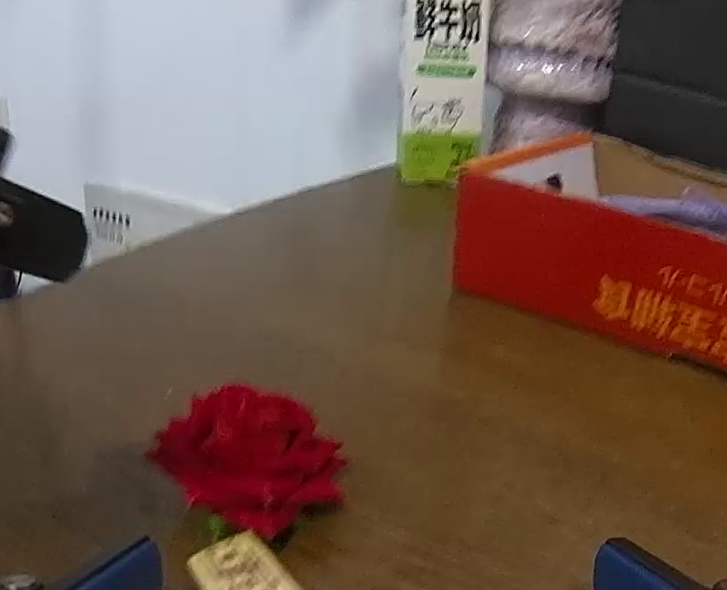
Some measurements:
1. How far away does the spot at pixel 538,411 sit from the point where this was shot?
0.267 m
2. How far away does the spot at pixel 403,102 sit from the point where this was shot?
0.573 m
3. How far away does the spot at pixel 568,63 sit from the point where this was shot?
0.528 m
4. How far away does the spot at pixel 17,164 sit from the point where this was shot?
1.375 m
5. How far away does the spot at pixel 95,87 sit from the point where this was shot?
1.115 m
6. How far away does the spot at pixel 424,541 sit from the point where this was shot?
0.197 m
7. Find the distance between the spot at pixel 476,323 and the camera.
0.340 m
